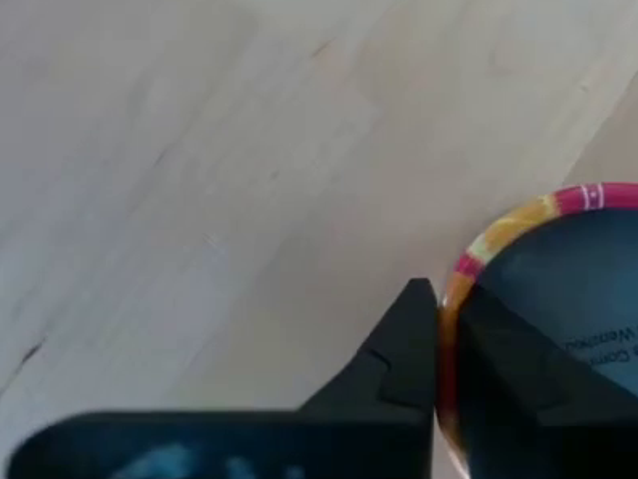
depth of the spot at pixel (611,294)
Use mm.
~99 mm

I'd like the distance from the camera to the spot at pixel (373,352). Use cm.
~7.3 cm

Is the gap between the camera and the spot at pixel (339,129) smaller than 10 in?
yes

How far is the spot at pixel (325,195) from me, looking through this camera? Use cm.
~11.5 cm

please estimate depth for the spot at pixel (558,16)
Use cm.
~12.1 cm

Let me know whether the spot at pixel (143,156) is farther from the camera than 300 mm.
no

